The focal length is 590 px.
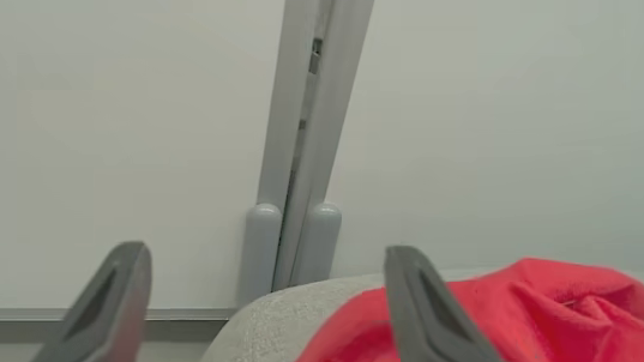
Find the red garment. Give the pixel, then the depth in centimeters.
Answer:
[560, 359], 21.7 centimeters

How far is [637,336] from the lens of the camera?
0.230 meters

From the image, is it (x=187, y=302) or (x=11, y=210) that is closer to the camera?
(x=11, y=210)

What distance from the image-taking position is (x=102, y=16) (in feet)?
1.677

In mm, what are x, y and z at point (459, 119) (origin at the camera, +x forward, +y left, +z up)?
(659, -145, 65)

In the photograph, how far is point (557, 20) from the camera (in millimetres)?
621

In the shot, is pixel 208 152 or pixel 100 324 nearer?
pixel 100 324

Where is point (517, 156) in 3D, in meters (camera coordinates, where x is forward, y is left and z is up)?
(0.699, -0.218, 0.026)

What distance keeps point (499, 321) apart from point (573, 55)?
1.682 feet

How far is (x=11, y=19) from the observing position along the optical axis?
49.1cm

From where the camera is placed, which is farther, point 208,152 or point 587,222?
point 587,222

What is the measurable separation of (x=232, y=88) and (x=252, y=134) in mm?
56

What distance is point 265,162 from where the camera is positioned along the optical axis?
631mm

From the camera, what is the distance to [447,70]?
2.048 feet

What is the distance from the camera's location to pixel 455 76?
0.629 meters

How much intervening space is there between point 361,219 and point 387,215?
31 mm

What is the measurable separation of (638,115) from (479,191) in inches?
7.47

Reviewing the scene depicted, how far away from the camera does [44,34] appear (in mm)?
505
